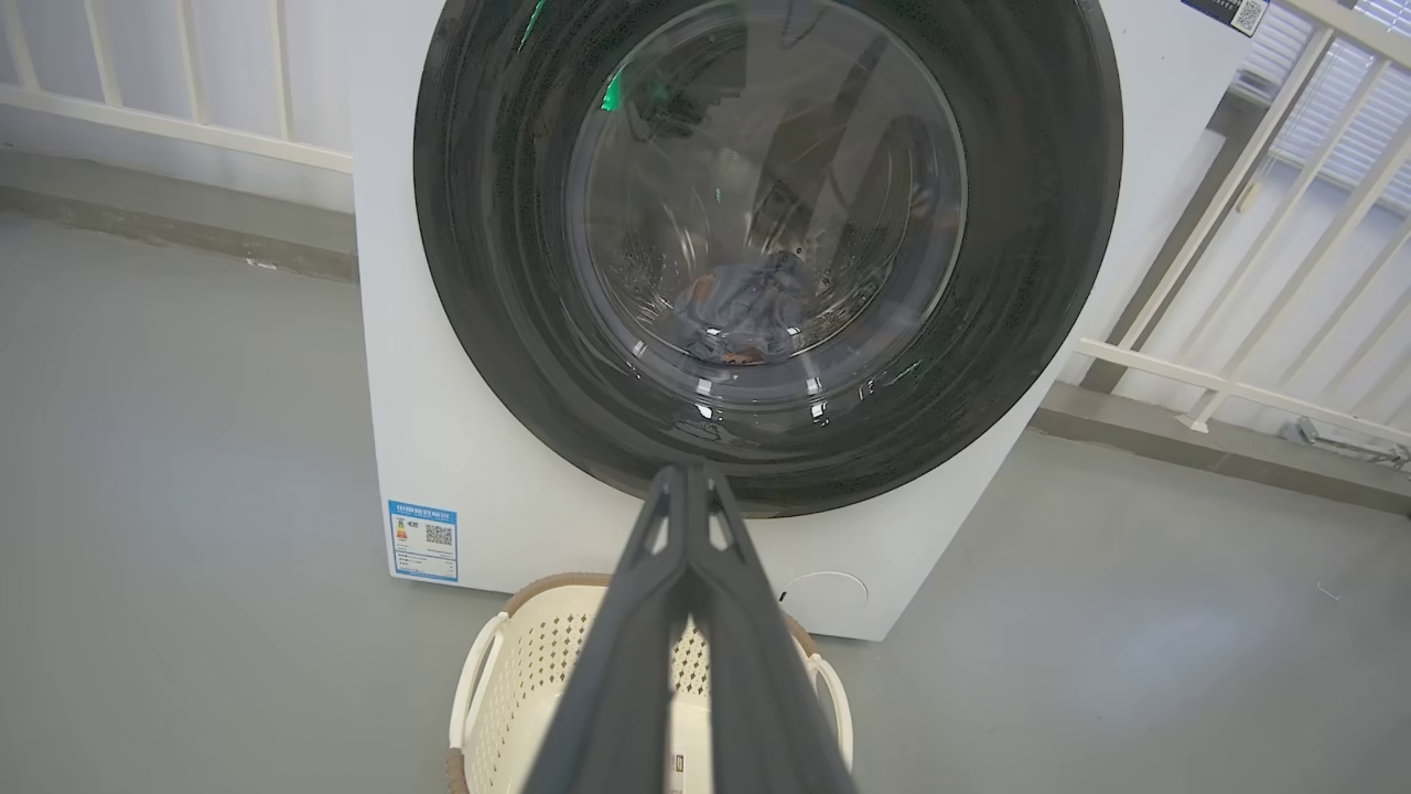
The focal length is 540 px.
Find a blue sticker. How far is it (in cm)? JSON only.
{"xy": [423, 525], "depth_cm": 51.8}
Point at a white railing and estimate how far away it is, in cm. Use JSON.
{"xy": [203, 128], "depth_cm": 93.4}
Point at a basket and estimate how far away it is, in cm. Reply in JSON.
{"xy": [516, 671], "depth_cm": 45.4}
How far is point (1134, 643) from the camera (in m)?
0.733
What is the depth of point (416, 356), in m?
0.423
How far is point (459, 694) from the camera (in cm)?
35.9
